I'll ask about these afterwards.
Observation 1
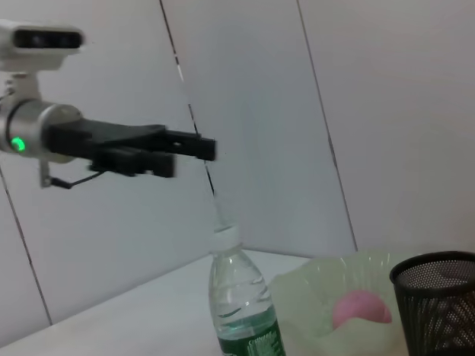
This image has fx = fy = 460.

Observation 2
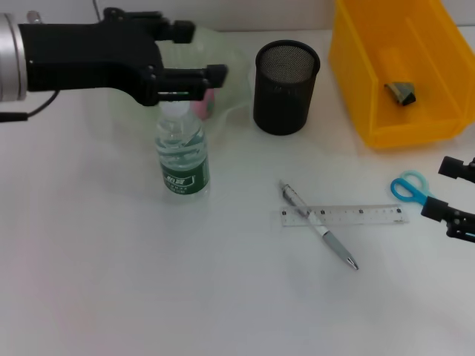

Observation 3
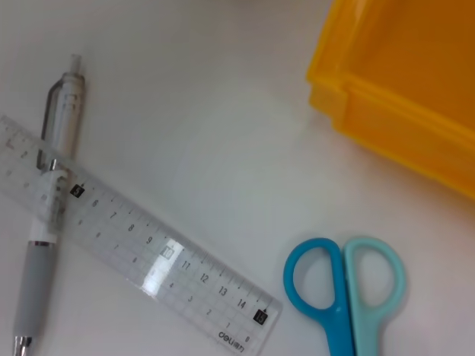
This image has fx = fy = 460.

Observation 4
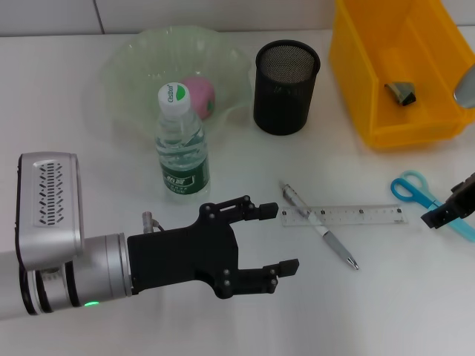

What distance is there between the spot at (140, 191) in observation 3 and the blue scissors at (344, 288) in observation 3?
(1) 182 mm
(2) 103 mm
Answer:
2
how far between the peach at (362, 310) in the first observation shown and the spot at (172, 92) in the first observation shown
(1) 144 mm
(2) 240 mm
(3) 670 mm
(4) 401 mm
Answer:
3
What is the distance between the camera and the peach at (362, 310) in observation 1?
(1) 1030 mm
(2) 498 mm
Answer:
2
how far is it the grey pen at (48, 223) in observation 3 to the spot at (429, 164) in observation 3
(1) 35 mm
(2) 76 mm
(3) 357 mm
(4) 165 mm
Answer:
4
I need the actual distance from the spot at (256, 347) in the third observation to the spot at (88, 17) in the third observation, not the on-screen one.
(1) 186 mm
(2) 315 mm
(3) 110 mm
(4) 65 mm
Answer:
1
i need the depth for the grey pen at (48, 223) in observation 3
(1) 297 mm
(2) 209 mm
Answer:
2
